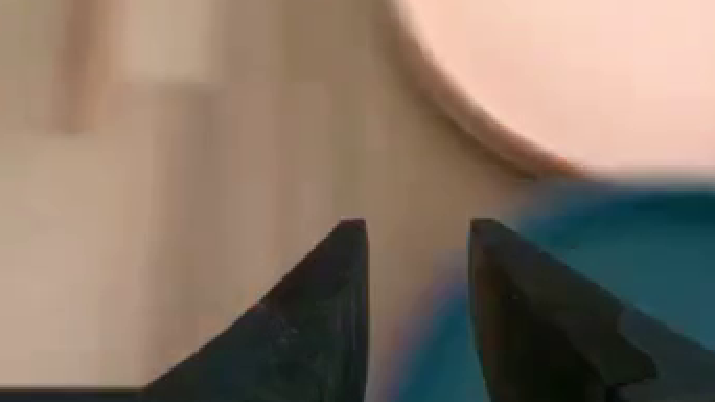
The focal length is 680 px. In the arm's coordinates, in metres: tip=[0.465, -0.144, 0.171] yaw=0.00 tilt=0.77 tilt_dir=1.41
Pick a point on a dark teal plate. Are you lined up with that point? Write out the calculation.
Dark teal plate: pixel (701, 313)
Spot straight below the gripper: (319, 342)
Gap right in the image ~ 0.112 m
Gap up in the image ~ 0.004 m
Image right, in the arm's axes = (cos(yaw), sin(yaw)) = (cos(0.00), sin(0.00)) = (1.000, 0.000)
Image up, in the arm's axes = (-sin(yaw), cos(yaw)) = (0.000, 1.000)
Move = gap right * image right + gap up * image up = 0.112 * (1.000, 0.000) + 0.004 * (0.000, 1.000) = (0.112, 0.004) m
Goal = tip + move = (0.465, -0.144) + (0.112, 0.004) = (0.577, -0.140) m
Length of the move = sqrt(0.112**2 + 0.004**2) = 0.112 m
Lined up (within 0.02 m)? 0.112 >= 0.02, so no
